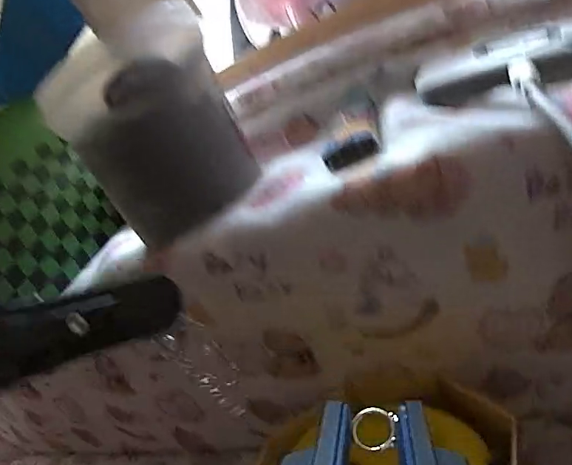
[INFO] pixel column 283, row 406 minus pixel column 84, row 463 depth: -11.3 centimeters
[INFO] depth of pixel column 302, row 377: 22.0 centimeters
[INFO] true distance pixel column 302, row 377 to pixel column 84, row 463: 27.2 centimeters
